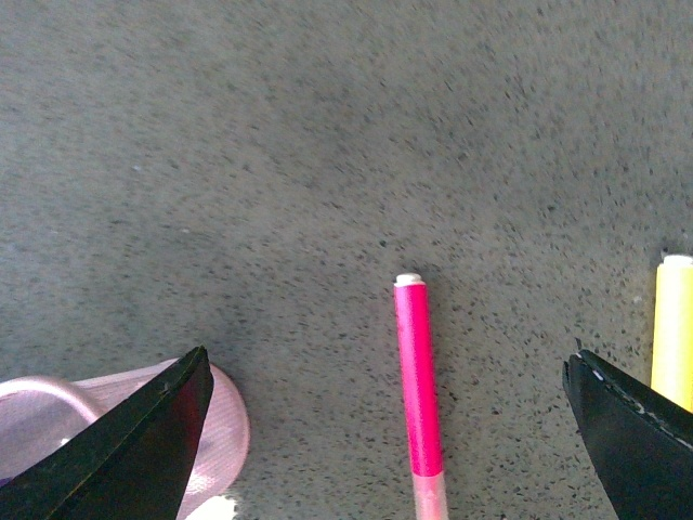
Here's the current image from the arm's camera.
Counting only the direction the gripper points, the pink pen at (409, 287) is ahead of the jaw tips by 11 cm.
Lining my fingers up with the pink pen takes a sideways move of 2 cm right.
